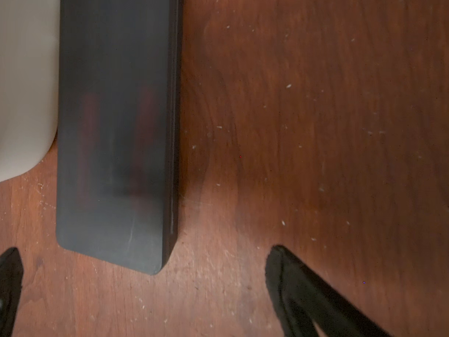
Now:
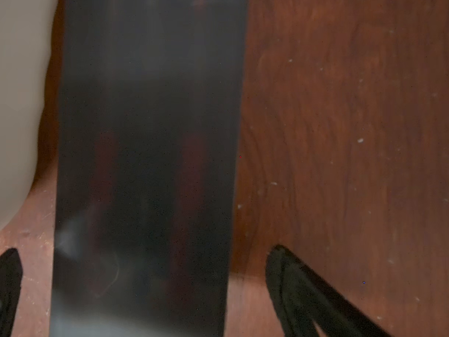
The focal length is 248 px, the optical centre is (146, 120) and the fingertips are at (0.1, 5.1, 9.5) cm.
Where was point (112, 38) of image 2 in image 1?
[89, 25]
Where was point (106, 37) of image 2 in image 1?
[85, 24]
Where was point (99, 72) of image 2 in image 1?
[83, 50]
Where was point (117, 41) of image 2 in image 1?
[93, 26]
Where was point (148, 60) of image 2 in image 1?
[114, 37]
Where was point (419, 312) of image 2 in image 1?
[350, 233]
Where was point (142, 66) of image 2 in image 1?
[110, 42]
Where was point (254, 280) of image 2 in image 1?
[208, 206]
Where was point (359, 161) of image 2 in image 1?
[288, 103]
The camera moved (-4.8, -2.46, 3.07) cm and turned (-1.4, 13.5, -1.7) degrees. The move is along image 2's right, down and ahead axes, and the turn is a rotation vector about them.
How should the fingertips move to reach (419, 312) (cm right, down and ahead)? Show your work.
Match in image 1: (350, 233)
Lens distortion: small
Without the rotation = (350, 233) rotated by (1.4, -13.5, 1.7) degrees = (263, 215)
Parallax in x = 263 - 419 = -156 px
Pixels from centre = 263 - 146 = 117 px
Depth = (focal length · move right - pixels from centre · move ahead) / parallax = (248 · (-4.8) - 117 · 3.07) / (-156) = (-1190.4 - 359.19) / (-156) = -1549.59 / (-156) = 9.9 cm
Right of the camera ≈ 11.0 cm
Down from the camera ≈ 7.2 cm
Offset = (right, down, depth) - fingertips = (11.0, 7.2, 9.9) - (0.1, 5.1, 9.5) = (10.9, 2.1, 0.4) cm
Between the fingers? no
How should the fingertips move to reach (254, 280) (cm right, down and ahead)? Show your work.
Match in image 1: (208, 206)
Lens distortion: small
Without the rotation = (208, 206) rotated by (1.4, -13.5, 1.7) degrees = (146, 198)
Parallax in x = 146 - 254 = -108 px
Pixels from centre = 146 - 146 = 0 px
Depth = (focal length · move right - pixels from centre · move ahead) / parallax = (248 · (-4.8) - 0 · 3.07) / (-108) = (-1190.4 - 0) / (-108) = -1190.4 / (-108) = 11.0 cm
Right of the camera ≈ 4.8 cm
Down from the camera ≈ 6.6 cm
Offset = (right, down, depth) - fingertips = (4.8, 6.6, 11.0) - (0.1, 5.1, 9.5) = (4.7, 1.5, 1.5) cm
Between the fingers? no
